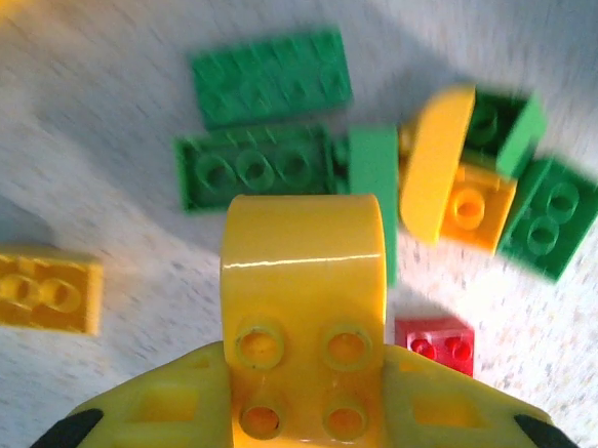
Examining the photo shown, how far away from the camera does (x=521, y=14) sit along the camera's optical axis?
0.182m

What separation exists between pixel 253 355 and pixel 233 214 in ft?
0.093

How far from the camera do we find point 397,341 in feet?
0.621

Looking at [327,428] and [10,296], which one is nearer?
[327,428]

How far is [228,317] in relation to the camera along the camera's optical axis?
7.7cm

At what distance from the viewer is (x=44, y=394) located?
195mm

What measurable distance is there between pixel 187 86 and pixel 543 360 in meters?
0.220

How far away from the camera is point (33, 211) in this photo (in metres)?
0.185

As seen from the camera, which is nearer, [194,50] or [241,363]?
[241,363]

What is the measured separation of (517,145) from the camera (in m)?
0.162

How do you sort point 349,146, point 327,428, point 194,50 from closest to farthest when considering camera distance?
point 327,428 → point 349,146 → point 194,50

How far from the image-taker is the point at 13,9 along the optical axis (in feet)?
0.575

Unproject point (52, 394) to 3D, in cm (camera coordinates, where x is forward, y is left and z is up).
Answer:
(19.5, 12.1, -8.4)

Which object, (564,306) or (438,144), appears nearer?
(438,144)

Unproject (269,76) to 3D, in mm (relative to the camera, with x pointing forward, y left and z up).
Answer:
(162, 12, 60)

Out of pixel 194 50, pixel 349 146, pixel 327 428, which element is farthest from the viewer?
pixel 194 50

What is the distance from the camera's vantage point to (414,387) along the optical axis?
7.0 centimetres

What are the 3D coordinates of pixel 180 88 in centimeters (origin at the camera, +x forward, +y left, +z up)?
(18.1, 5.4, 6.2)

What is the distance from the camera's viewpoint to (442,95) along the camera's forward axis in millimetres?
154

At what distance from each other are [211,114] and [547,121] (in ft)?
0.511

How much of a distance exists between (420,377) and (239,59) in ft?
0.447

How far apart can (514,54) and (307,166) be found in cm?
11.3

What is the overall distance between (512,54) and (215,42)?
13.7 centimetres
